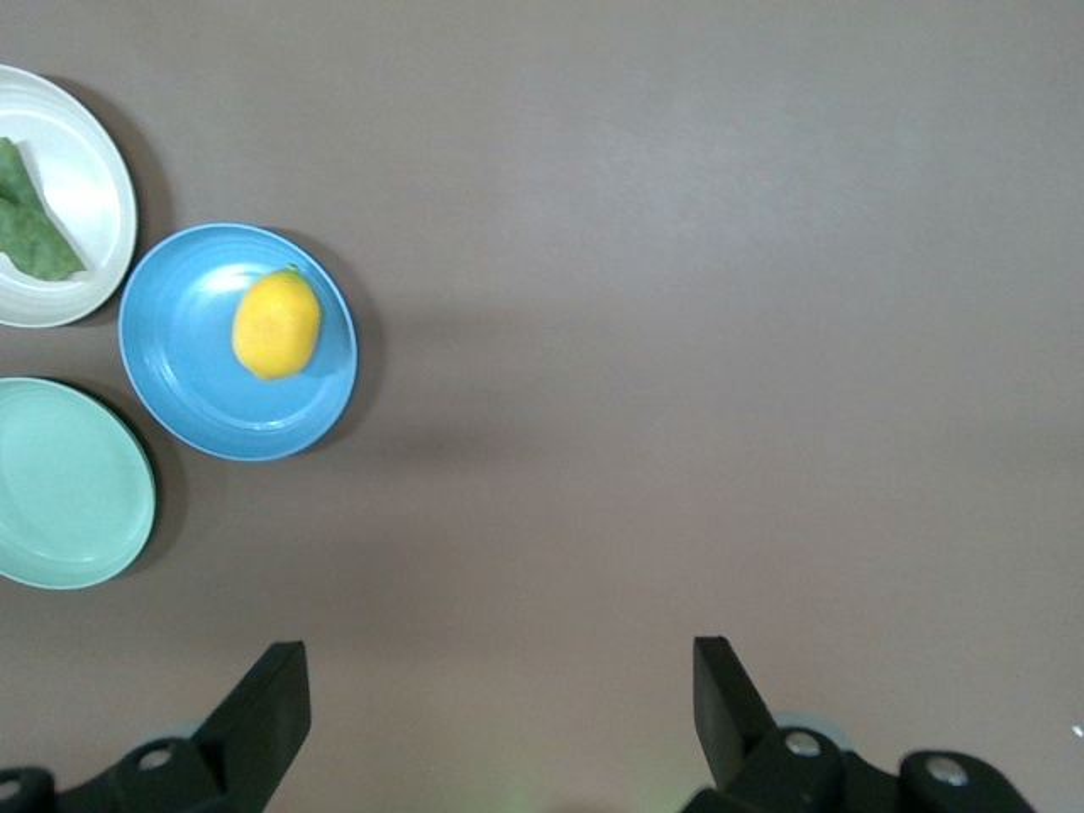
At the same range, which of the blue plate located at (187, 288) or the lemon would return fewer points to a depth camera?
The lemon.

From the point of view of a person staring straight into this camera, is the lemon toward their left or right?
Right.

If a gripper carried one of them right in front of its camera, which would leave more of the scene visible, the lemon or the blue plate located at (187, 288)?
The lemon.

